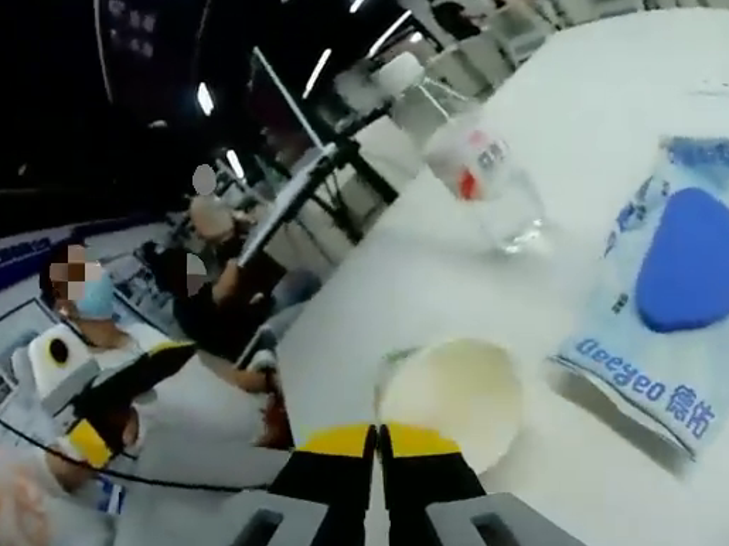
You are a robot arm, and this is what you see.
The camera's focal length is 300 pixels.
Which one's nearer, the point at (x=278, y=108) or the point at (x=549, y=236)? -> the point at (x=549, y=236)
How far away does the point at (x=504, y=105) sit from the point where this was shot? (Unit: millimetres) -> 466 millimeters
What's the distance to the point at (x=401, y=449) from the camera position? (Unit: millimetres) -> 86 millimeters
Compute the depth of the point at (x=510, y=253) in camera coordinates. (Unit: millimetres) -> 235 millimeters
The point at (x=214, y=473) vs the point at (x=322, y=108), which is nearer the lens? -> the point at (x=214, y=473)
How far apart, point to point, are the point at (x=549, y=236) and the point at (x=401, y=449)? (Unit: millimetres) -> 207 millimeters
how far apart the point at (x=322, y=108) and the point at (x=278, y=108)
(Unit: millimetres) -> 4485 millimeters
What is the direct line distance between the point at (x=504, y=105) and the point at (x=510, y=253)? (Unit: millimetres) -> 411 millimeters
